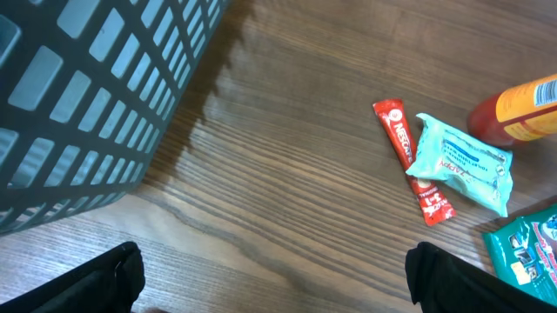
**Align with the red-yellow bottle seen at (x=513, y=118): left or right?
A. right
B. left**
A

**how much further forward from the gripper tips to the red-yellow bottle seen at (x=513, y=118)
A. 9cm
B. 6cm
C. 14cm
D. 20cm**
D

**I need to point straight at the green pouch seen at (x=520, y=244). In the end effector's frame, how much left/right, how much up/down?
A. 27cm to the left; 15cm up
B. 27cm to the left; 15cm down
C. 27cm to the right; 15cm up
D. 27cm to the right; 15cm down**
D

